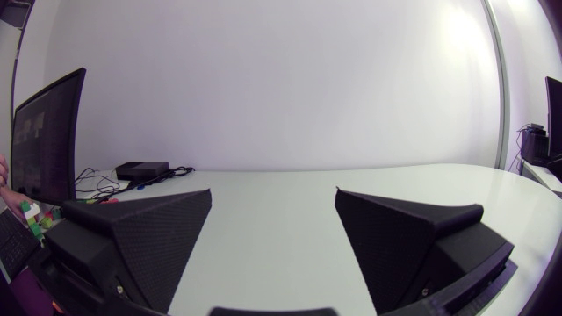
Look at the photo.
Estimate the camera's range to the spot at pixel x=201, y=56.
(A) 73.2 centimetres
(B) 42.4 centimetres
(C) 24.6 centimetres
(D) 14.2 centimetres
A
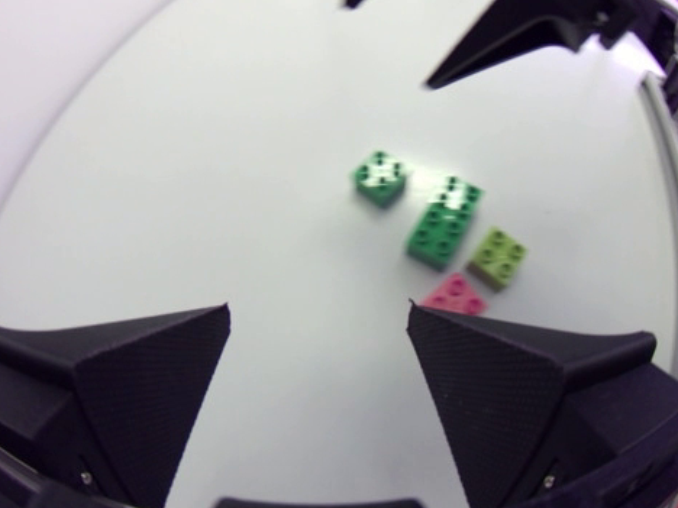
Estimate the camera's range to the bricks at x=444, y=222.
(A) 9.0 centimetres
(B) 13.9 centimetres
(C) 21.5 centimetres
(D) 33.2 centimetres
C
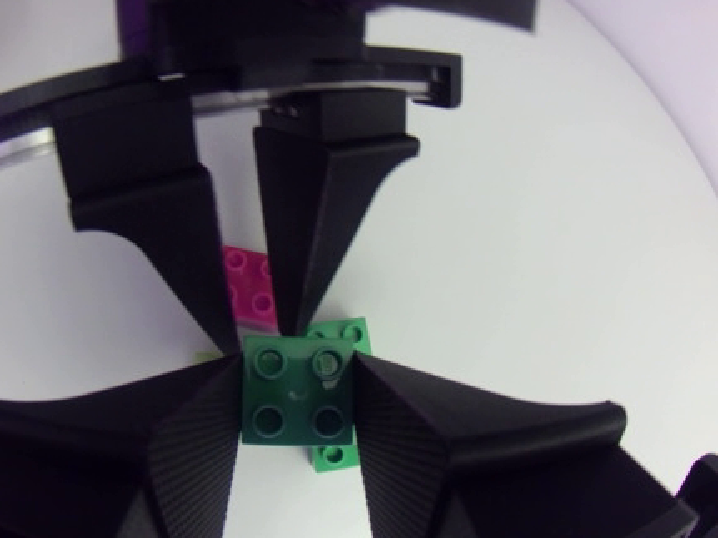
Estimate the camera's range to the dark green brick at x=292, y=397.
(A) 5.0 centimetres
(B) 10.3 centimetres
B
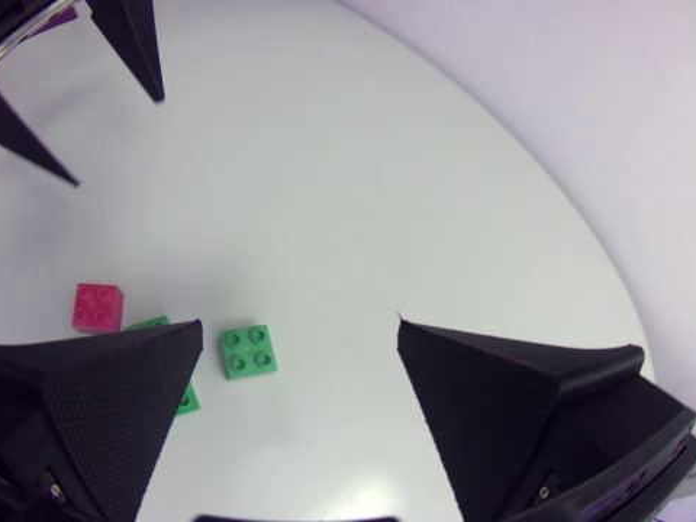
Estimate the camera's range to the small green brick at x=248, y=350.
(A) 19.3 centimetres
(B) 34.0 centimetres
A
